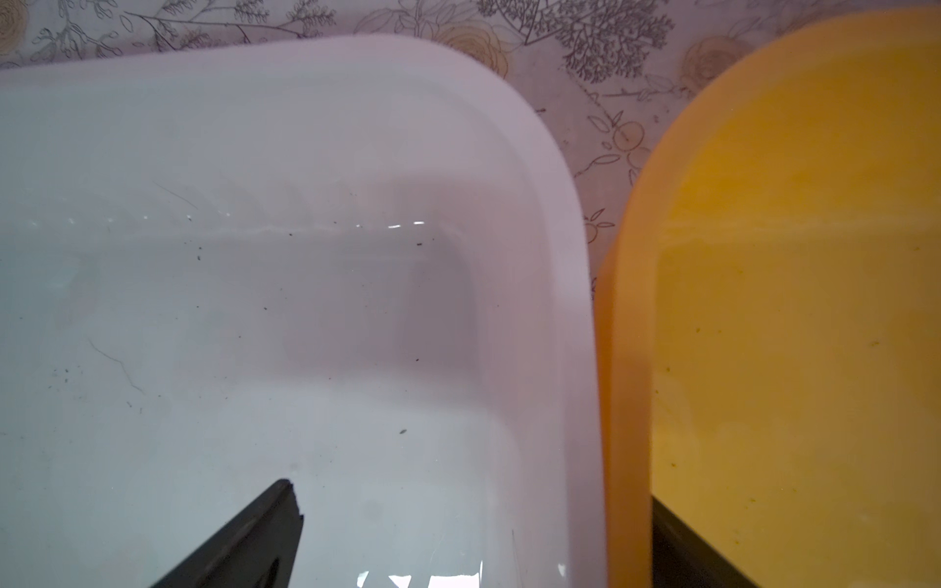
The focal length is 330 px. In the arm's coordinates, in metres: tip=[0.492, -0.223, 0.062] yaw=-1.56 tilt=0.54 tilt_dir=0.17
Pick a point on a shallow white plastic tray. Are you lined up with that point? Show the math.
Shallow white plastic tray: at (295, 260)
Spot straight below the gripper: (467, 440)
Error right in the picture: about -0.076 m
Error up in the picture: about 0.072 m
Picture right, in the arm's axes = (cos(yaw), sin(yaw)) = (cos(-1.56), sin(-1.56)) = (0.011, -1.000)
Picture up, in the arm's axes = (-sin(yaw), cos(yaw)) = (1.000, 0.011)
Move = error right * picture right + error up * picture up = -0.076 * (0.011, -1.000) + 0.072 * (1.000, 0.011) = (0.071, 0.077) m
Target = tip + move = (0.492, -0.223) + (0.071, 0.077) = (0.563, -0.146) m
Length of the move = sqrt(0.071^2 + 0.077^2) = 0.105 m
Lined up (within 0.02 m)? 0.105 >= 0.02, so no
